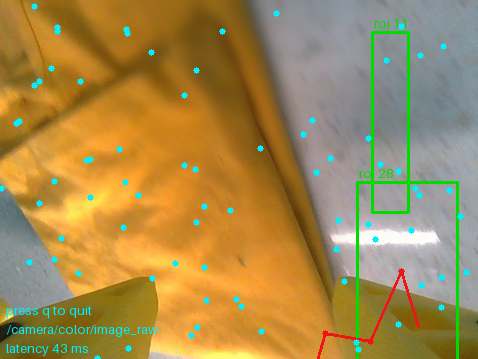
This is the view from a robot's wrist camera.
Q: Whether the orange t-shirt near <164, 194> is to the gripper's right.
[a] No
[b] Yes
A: [a] No
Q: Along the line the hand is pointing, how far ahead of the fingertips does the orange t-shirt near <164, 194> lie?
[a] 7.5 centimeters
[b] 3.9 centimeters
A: [a] 7.5 centimeters
